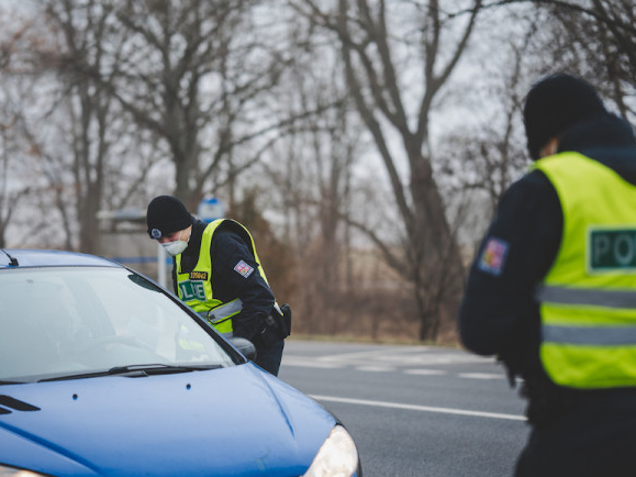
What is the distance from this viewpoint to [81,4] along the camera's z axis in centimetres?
2343

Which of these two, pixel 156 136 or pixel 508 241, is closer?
pixel 508 241

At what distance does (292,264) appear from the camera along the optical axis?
3126 centimetres

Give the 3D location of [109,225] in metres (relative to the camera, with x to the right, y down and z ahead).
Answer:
(-5.74, -0.35, 26.25)

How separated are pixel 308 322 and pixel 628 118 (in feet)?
60.1

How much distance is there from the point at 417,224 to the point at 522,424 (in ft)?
49.6

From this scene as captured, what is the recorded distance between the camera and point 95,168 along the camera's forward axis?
34567 mm

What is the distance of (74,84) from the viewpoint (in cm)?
2253

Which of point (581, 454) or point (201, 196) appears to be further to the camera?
point (201, 196)

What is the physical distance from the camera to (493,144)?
62.4 feet

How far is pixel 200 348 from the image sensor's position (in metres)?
4.39

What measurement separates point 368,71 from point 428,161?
8338mm

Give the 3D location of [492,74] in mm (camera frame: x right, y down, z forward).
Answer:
(3401, -3200, 18840)

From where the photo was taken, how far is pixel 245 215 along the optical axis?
105 ft

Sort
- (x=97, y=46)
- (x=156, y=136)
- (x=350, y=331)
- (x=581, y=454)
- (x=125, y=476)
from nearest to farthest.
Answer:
(x=581, y=454) → (x=125, y=476) → (x=97, y=46) → (x=156, y=136) → (x=350, y=331)

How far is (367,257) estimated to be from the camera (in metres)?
37.5

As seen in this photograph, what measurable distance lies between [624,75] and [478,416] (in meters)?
6.63

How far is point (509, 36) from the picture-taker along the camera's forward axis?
1775 centimetres

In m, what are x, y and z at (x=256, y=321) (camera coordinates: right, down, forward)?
(-0.32, 0.44, 5.03)

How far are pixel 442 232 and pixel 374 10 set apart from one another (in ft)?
33.5

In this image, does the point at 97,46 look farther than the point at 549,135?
Yes

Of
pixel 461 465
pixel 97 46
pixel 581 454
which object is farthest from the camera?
pixel 97 46

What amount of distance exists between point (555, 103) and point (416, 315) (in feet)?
87.6
